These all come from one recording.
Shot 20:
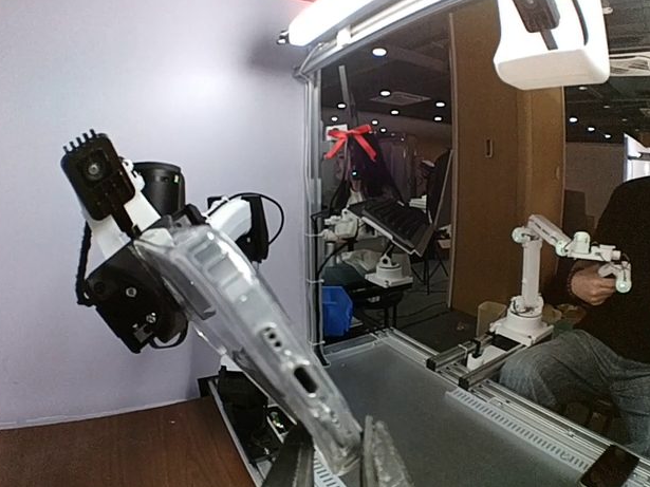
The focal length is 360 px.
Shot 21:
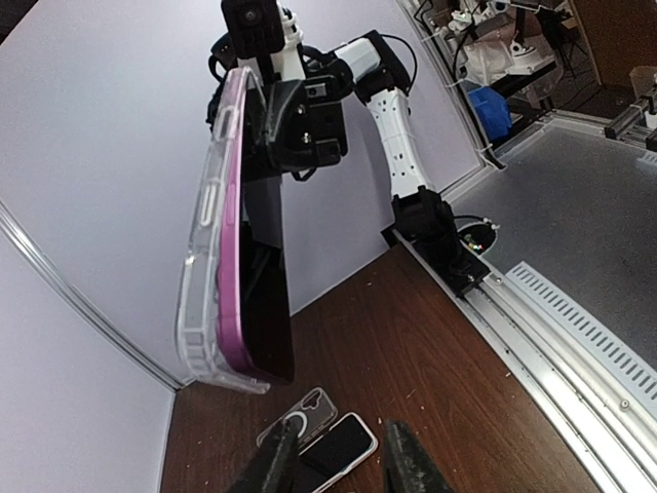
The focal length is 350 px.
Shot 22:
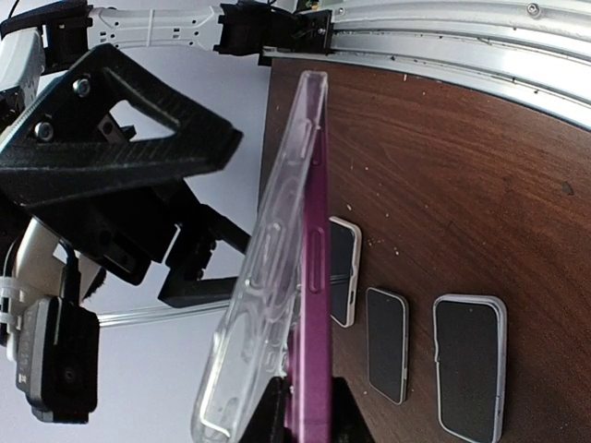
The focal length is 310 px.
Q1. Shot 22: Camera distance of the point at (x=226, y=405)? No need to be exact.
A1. The point at (x=226, y=405) sits about 6 centimetres away.

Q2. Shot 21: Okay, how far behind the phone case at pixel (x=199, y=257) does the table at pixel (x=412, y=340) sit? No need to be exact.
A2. Around 42 centimetres, I think.

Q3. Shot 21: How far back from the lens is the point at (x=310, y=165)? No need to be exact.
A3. 24 centimetres, roughly.

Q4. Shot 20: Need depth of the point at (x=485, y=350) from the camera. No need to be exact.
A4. Its depth is about 90 centimetres.

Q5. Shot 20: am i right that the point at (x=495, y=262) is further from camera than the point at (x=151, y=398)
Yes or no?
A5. yes

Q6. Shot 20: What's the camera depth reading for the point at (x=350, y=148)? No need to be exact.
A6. Looks like 65 centimetres.

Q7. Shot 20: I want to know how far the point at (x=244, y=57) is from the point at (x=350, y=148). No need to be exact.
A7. They're about 34 centimetres apart.

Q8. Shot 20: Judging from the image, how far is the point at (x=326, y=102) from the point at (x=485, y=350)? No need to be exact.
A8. Approximately 78 centimetres.

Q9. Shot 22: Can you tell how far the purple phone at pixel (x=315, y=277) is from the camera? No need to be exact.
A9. Around 8 centimetres.

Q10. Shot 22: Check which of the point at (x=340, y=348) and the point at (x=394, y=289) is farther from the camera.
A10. It would be the point at (x=340, y=348).

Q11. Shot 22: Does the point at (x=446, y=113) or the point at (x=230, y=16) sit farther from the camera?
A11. The point at (x=230, y=16) is farther.

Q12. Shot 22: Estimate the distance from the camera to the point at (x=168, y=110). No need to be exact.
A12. It's roughly 8 centimetres from the lens.

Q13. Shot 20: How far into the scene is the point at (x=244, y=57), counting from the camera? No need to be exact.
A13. 71 centimetres, roughly.

